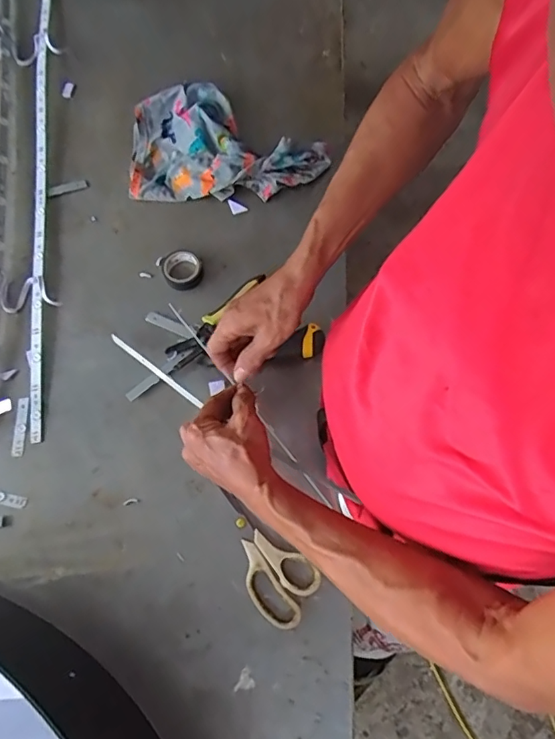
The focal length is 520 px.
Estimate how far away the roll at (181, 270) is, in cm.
71.4
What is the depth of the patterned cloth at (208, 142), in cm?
78.6
